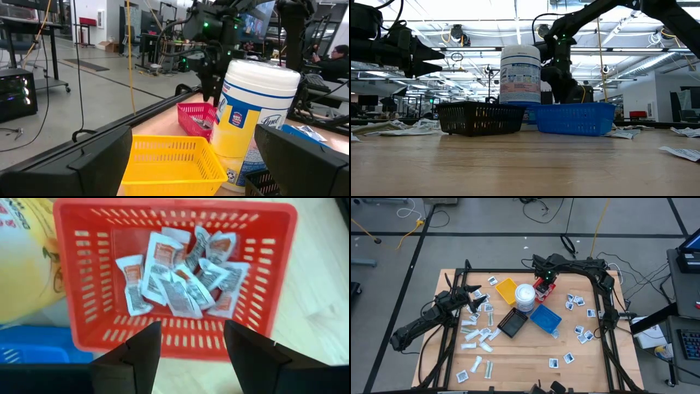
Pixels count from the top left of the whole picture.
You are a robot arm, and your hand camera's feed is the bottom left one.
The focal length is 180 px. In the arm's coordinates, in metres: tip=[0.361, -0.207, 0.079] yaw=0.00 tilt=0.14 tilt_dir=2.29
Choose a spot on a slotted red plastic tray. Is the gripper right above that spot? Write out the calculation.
Slotted red plastic tray: at (76, 279)
Spot straight below the gripper: (191, 300)
Error right in the image ≈ -0.087 m
Error up in the image ≈ 0.024 m
Image right, in the arm's axes = (cos(yaw), sin(yaw)) = (cos(0.00), sin(0.00)) = (1.000, 0.000)
Image up, in the arm's axes = (-sin(yaw), cos(yaw)) = (0.000, 1.000)
Move = error right · image right + error up · image up = -0.087 · (1.000, 0.000) + 0.024 · (0.000, 1.000) = (-0.087, 0.024) m
New position = tip + move = (0.361, -0.207) + (-0.087, 0.024) = (0.274, -0.183) m
Distance to move = √((-0.087)² + 0.024²) = 0.090 m
Lined up (within 0.02 m)? 0.090 ≥ 0.02, so no
